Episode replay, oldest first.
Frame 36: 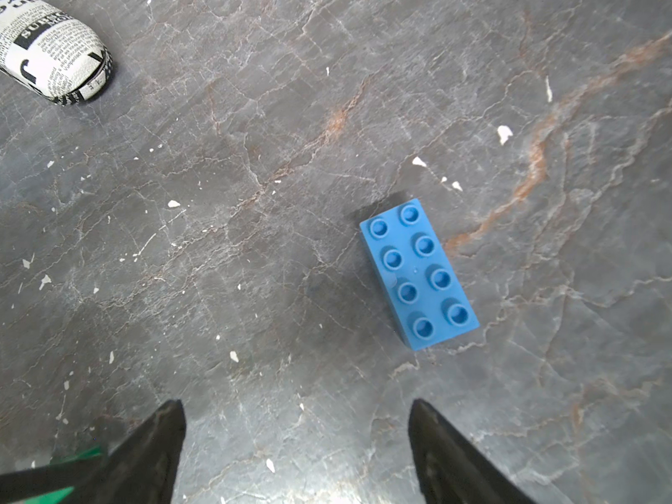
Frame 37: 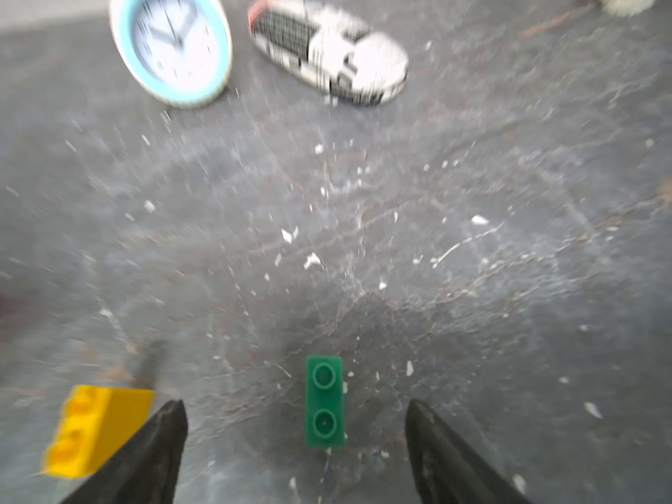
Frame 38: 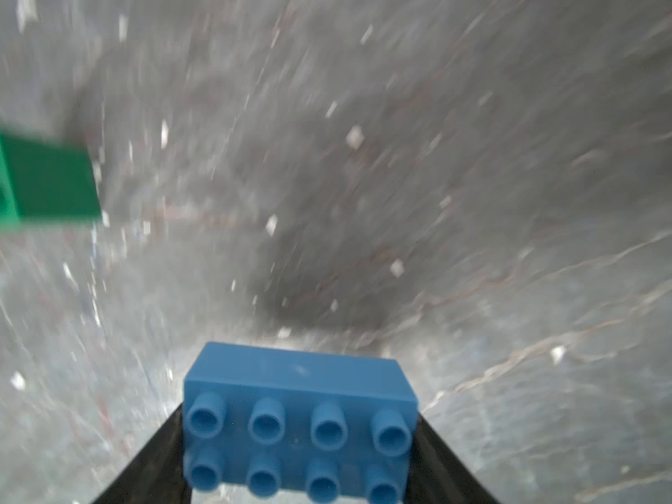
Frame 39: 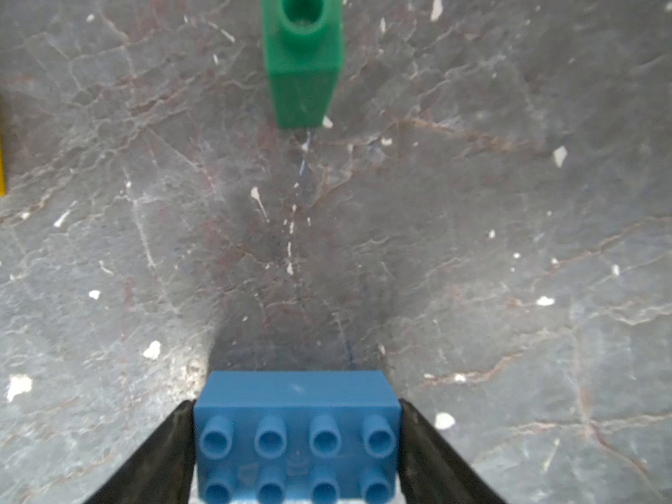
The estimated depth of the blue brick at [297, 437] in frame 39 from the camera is 8.3 cm.
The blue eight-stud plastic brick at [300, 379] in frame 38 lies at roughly 7.5 cm from the camera.
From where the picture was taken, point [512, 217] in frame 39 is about 10.7 cm away.
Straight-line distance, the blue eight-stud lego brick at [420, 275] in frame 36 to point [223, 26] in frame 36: 22.4 cm.
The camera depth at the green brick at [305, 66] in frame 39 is 5.4 cm.
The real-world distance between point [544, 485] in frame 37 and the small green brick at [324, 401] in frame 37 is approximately 10.9 cm.
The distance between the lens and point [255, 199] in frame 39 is 9.3 cm.
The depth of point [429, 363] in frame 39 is 11.0 cm.
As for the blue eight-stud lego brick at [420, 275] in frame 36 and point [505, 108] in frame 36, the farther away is point [505, 108] in frame 36.
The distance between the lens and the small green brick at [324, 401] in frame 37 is 11.5 cm.
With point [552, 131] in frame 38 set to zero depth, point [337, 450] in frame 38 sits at -5.5 cm.
